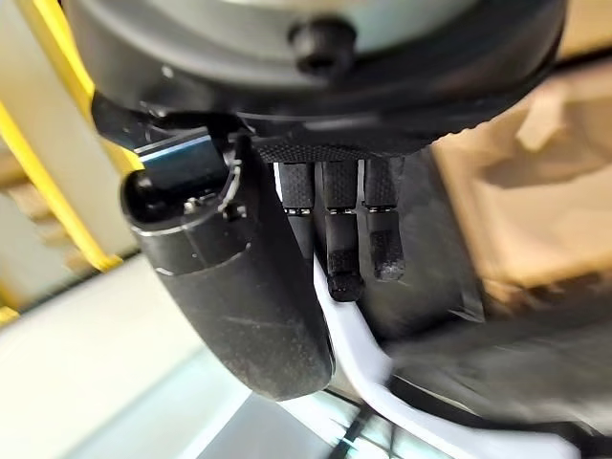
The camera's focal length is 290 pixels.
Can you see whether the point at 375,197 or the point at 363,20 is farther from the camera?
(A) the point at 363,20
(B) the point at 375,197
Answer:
B
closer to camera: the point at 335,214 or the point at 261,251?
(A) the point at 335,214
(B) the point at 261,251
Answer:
B
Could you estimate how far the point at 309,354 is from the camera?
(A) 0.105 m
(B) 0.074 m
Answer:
B
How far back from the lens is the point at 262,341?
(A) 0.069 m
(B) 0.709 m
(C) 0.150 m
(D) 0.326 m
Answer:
A
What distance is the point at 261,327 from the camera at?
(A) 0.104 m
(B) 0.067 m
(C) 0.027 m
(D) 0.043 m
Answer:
B
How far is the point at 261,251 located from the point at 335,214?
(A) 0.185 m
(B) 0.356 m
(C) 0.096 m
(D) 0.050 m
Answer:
C
